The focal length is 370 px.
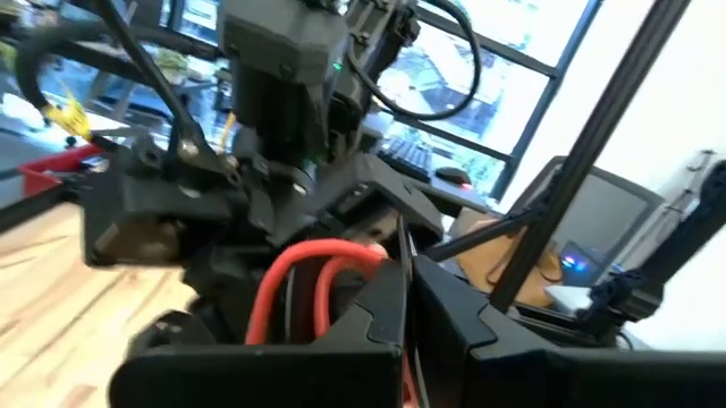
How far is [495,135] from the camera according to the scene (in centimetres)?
340.0

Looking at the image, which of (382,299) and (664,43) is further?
(664,43)

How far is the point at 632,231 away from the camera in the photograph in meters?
1.163

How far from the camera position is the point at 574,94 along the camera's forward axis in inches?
118.65

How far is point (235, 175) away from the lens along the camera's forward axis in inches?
6.68

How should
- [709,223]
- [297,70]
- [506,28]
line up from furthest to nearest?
[506,28] → [709,223] → [297,70]

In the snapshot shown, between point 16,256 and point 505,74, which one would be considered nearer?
point 16,256

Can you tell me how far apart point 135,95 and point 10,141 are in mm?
753

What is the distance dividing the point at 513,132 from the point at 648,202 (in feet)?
7.760

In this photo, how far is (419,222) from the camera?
0.462 ft

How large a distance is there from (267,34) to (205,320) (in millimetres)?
132

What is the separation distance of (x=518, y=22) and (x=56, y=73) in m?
3.599

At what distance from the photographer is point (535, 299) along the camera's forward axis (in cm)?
99.9

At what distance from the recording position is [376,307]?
7.0cm

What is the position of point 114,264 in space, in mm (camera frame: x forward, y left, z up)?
(153, 106, -24)

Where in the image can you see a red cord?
(273, 275)

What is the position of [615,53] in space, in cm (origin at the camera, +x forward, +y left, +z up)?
(278.7, -190.9, 118.1)

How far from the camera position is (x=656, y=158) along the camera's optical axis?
8.658 ft
